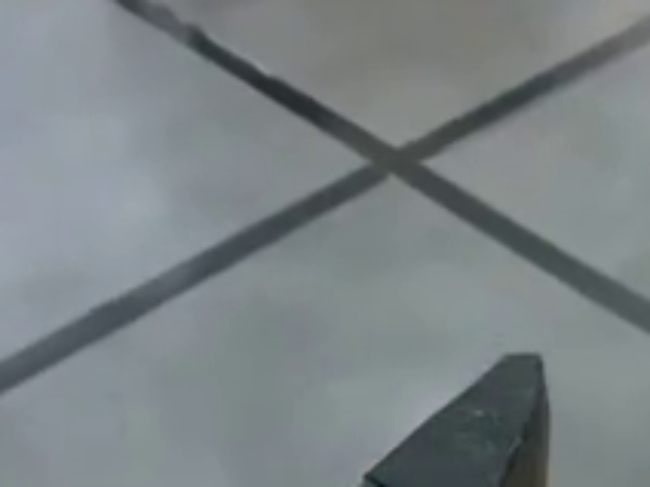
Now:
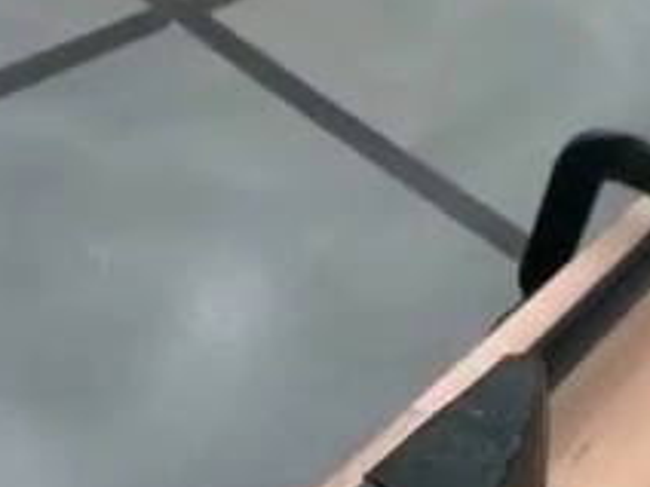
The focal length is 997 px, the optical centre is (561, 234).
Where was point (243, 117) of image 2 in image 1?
[459, 260]
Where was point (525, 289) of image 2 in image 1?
out of view
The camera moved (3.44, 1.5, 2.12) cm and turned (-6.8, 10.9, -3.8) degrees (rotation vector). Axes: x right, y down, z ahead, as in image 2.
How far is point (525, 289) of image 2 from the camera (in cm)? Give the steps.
Match in image 1: out of view, so can't triangulate
Estimated depth: about 66.5 cm
